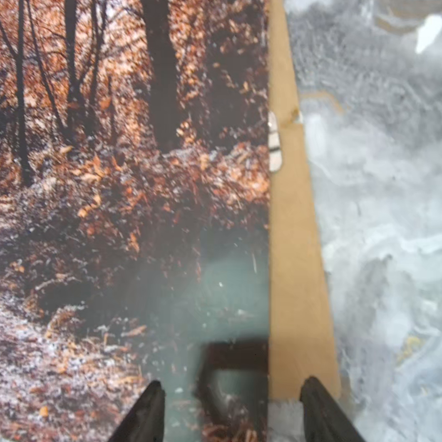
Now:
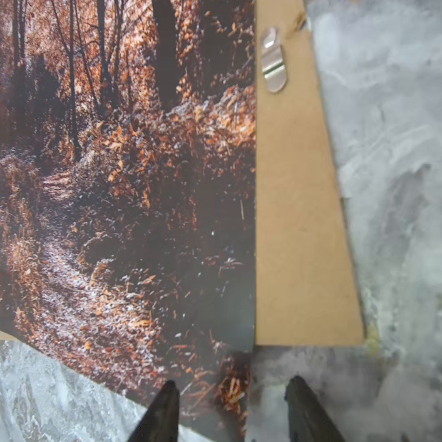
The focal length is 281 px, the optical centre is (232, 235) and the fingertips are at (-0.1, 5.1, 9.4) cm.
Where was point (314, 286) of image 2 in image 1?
[301, 345]
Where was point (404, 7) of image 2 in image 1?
[377, 130]
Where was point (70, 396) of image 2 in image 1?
out of view
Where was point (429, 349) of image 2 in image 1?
[387, 396]
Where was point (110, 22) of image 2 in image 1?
[84, 38]
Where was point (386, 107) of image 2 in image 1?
[362, 205]
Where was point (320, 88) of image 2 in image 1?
[309, 176]
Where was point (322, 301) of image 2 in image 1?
[310, 357]
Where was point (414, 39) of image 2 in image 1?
[384, 157]
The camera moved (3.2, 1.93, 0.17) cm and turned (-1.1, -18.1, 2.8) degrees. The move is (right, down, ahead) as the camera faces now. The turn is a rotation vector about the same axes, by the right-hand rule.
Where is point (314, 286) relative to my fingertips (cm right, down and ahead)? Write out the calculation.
Same point in image 1: (301, 345)
Lens distortion: small
Corrected for the turn = (301, 345) rotated by (1.1, 18.1, -2.8) degrees = (412, 348)
Shift in x = 412 - 314 = 98 px
Pixels from centre = 412 - 232 = 180 px
Depth = (focal length · move right - pixels from centre · move ahead) / shift = (281 · 3.2 - 180 · 0.17) / 98 = (899.2 - 30.6) / 98 = 868.6 / 98 = 8.9 cm
Right of the camera = (x - centre x) · depth / focal length = (314 - 232) · 8.9 / 281 = 2.6 cm
Down from the camera = (y - centre y) · depth / focal length = (286 - 235) · 8.9 / 281 = 1.6 cm
From the fingertips = (right, down, depth) - fingertips = (2.6, 1.6, 8.9) - (-0.1, 5.1, 9.4) = (2.7, -3.5, -0.5) cm
Would closing now pinch that exact spot? no
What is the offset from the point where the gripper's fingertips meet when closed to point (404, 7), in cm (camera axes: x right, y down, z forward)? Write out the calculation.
Same point in image 1: (377, 130)
Lens distortion: small
Corrected for the turn = (377, 130) rotated by (1.1, 18.1, -2.8) degrees = (511, 84)
Shift in x = 511 - 404 = 107 px
Pixels from centre = 511 - 232 = 279 px
Depth = (focal length · move right - pixels from centre · move ahead) / shift = (281 · 3.2 - 279 · 0.17) / 107 = (899.2 - 47.43) / 107 = 851.77 / 107 = 8.0 cm
Right of the camera ≈ 4.9 cm
Down from the camera ≈ -6.1 cm
From the fingertips = (right, down, depth) - fingertips = (4.9, -6.1, 8.0) - (-0.1, 5.1, 9.4) = (5.0, -11.2, -1.4) cm
Would closing now pinch that exact spot? no
